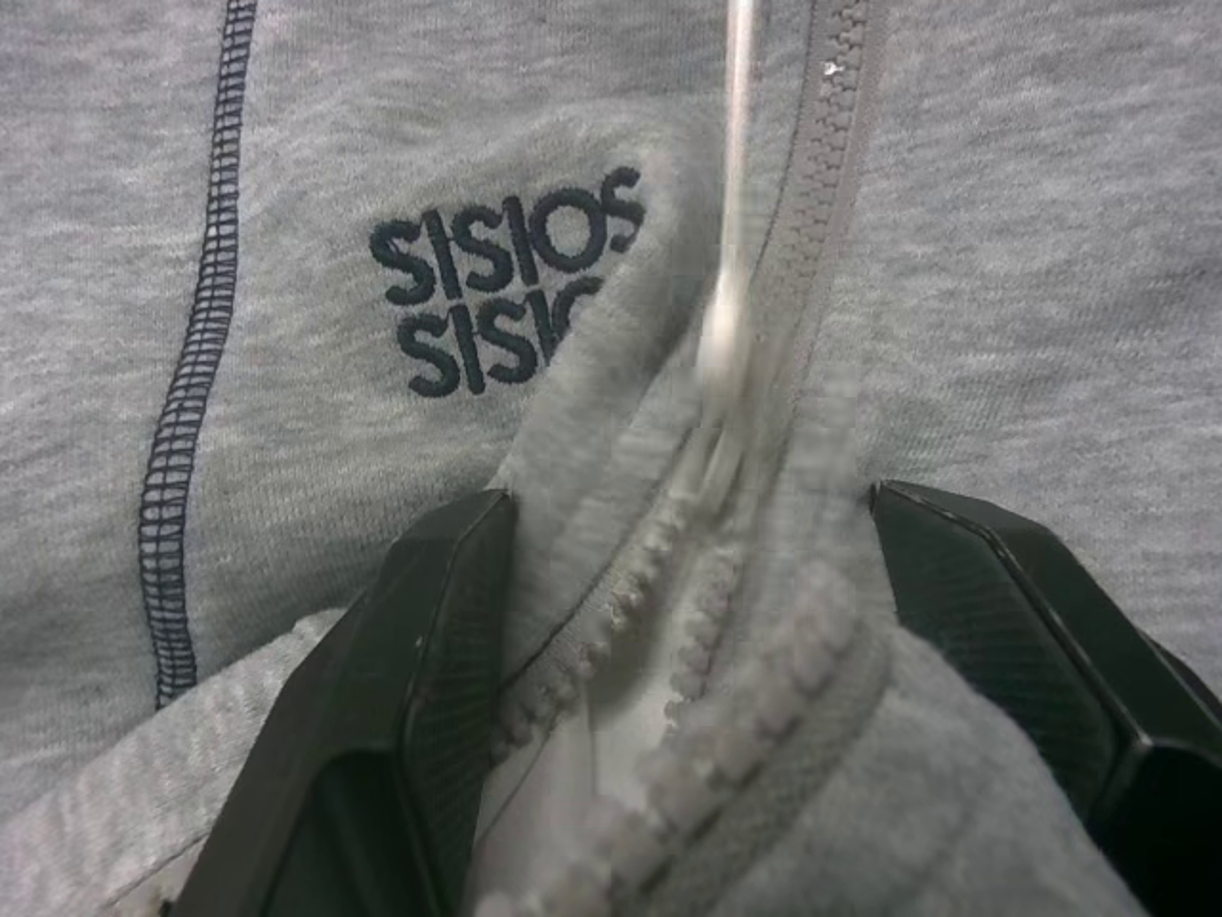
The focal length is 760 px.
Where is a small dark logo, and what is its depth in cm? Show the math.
Location: (510, 237)
Endpoints: (502, 201), (539, 366)
Span in pixels = sqrt((539 - 502)^2 + (366 - 201)^2) = 169 px
Physical span: about 2.3 cm
Depth = focal length * physical span / span in pixels = 760 * 2.3 / 169 = 10.3 cm
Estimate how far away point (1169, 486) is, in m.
0.096
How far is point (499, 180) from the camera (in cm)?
10.2
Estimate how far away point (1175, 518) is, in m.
0.095
